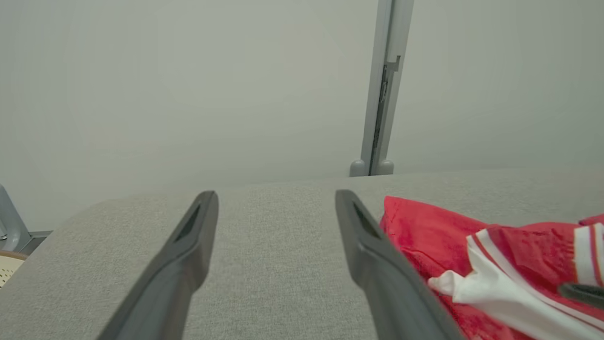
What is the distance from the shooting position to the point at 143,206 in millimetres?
410

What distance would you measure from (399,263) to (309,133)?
69.5 centimetres

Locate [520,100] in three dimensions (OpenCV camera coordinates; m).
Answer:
(0.548, -0.174, 0.770)

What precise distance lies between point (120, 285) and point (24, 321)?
8.6 cm

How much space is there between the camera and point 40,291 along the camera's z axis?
0.271 metres

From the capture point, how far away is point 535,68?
2.409 ft

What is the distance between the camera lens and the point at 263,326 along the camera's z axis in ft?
0.766

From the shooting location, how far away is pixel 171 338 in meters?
0.060

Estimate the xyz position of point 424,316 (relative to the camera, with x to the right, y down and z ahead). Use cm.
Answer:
(2.5, 3.1, 6.2)

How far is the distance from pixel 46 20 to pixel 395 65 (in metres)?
0.750

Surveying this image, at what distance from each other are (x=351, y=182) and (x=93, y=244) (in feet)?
1.166

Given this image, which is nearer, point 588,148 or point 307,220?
point 307,220

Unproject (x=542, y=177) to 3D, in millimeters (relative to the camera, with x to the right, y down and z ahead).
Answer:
(378, 13, 478)

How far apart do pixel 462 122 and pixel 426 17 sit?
0.284 meters

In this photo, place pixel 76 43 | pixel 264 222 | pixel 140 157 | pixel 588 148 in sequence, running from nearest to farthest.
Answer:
pixel 264 222 < pixel 76 43 < pixel 140 157 < pixel 588 148

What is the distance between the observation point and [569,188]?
440 millimetres

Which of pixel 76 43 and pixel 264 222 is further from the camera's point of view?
pixel 76 43

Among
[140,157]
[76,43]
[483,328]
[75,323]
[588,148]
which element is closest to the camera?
[483,328]

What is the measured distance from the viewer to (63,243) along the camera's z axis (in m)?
0.343

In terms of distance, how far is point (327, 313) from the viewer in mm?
245

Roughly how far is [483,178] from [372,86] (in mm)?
351

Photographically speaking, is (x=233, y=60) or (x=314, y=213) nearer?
(x=314, y=213)

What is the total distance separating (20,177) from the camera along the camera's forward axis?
70.2 cm
